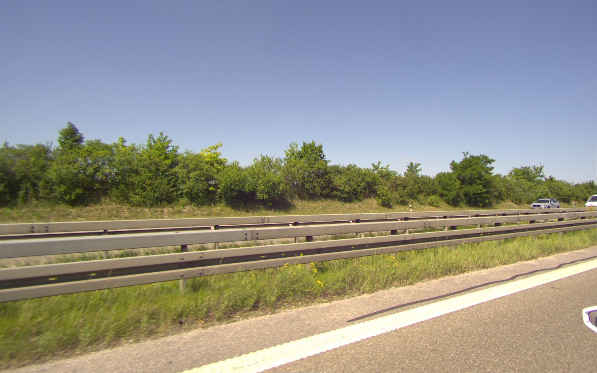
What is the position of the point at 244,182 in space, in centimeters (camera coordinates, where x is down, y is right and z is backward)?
(-65, -584, -3169)

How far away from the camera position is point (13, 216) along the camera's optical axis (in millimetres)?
6337

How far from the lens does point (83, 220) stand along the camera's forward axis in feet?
17.1

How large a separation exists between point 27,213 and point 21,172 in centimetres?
2306

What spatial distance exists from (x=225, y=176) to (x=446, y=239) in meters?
25.9

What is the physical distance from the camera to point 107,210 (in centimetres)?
2550

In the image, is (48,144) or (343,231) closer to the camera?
(343,231)

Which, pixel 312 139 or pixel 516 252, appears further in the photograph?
pixel 312 139

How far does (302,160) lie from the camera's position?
37047mm

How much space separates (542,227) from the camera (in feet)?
29.3

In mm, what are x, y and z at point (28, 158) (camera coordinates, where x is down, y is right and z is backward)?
(-2419, -22388, -25132)

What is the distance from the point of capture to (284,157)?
39.3m

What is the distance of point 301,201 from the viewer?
1436 inches

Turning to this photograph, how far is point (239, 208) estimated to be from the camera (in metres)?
31.5

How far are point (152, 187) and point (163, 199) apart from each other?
1.47 m

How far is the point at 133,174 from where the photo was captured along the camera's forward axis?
2780 centimetres

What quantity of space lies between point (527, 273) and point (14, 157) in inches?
1308

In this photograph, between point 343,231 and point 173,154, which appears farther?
point 173,154

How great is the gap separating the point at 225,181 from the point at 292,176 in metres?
9.13

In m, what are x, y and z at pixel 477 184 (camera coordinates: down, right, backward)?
(-0.75, 29.63, -51.24)

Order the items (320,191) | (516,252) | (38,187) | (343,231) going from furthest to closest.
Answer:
(320,191) > (38,187) > (516,252) > (343,231)

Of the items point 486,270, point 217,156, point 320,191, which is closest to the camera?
point 486,270

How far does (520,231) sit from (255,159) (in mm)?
26803
